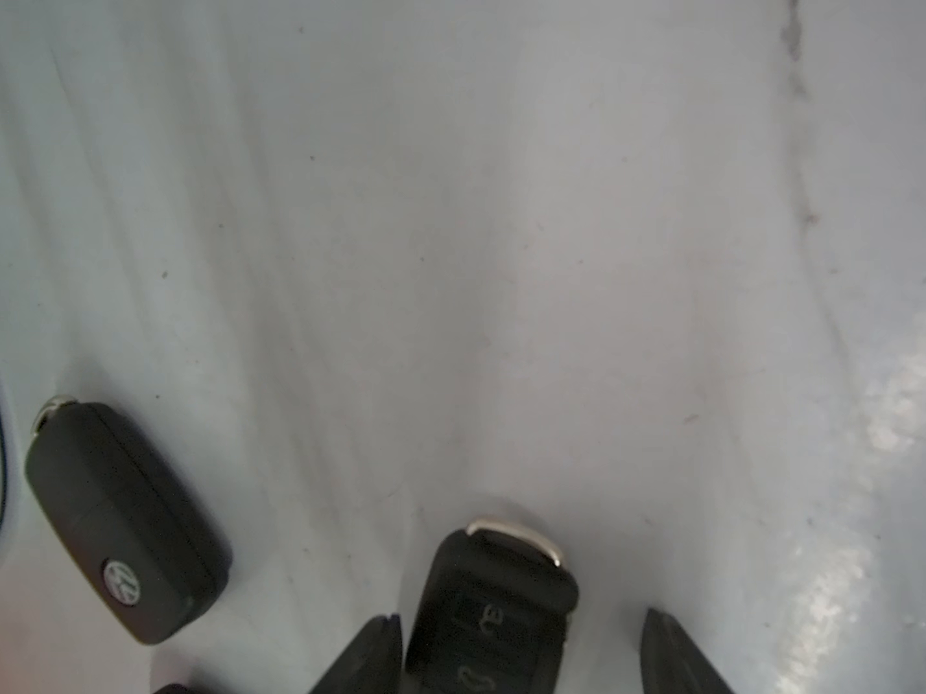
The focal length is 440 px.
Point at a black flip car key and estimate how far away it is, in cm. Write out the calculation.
Pixel: (138, 538)
Edge pixels: (47, 406), (193, 618)
Size in the image = sqrt((193 - 47)**2 + (618 - 406)**2) = 257 px
Physical size ~ 6.8 cm
Depth = focal length * physical size / size in the image = 440 * 6.8 / 257 = 11.6 cm
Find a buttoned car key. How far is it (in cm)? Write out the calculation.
Pixel: (484, 657)
Edge pixels: (411, 638), (556, 676)
Size in the image = sqrt((556 - 411)**2 + (676 - 638)**2) = 150 px
Physical size ~ 3.2 cm
Depth = focal length * physical size / size in the image = 440 * 3.2 / 150 = 9.4 cm
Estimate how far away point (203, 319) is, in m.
0.11
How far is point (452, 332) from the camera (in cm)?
9.5
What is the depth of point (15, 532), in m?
0.15
